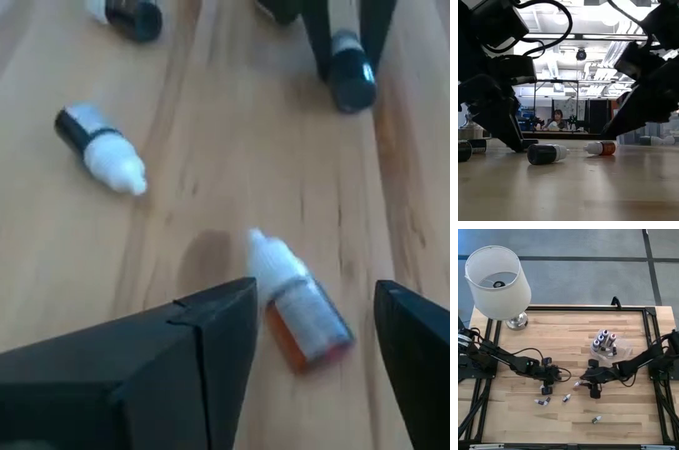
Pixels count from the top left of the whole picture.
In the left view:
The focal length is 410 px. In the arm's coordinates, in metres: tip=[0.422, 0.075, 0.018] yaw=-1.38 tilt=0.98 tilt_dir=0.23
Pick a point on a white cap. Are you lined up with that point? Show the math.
White cap: at (274, 265)
Going straight down, the gripper lands at: (320, 308)
Offset right in the image ~ -0.014 m
Offset up in the image ~ 0.014 m
Image right, in the arm's axes = (cos(yaw), sin(yaw)) = (cos(-1.38), sin(-1.38)) = (0.190, -0.982)
Image up, in the arm's axes = (-sin(yaw), cos(yaw)) = (0.982, 0.190)
Move = offset right * image right + offset up * image up = -0.014 * (0.190, -0.982) + 0.014 * (0.982, 0.190) = (0.011, 0.016) m
Target = tip + move = (0.422, 0.075) + (0.011, 0.016) = (0.433, 0.091) m
Length of the move = sqrt(0.011**2 + 0.016**2) = 0.019 m
Lined up (within 0.02 m)? 0.019 < 0.02, so yes
